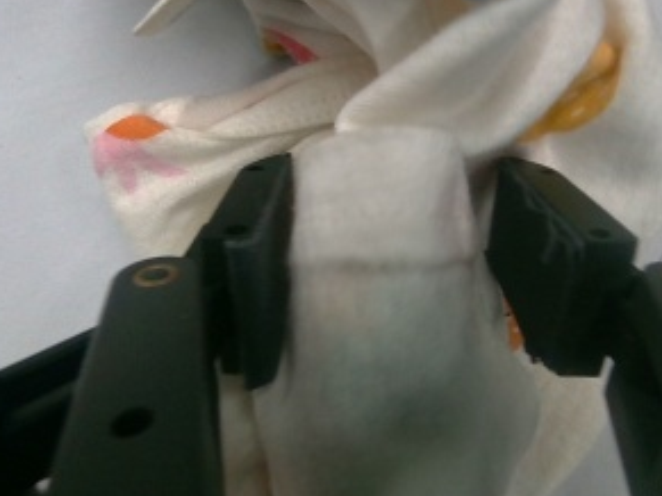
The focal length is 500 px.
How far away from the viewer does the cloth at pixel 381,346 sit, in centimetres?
6.8 cm
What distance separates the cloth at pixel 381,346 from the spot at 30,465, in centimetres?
4.5 cm
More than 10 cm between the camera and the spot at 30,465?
nope
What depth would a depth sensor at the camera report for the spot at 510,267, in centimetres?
8.1 cm
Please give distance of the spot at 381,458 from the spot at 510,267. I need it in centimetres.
3.7 cm
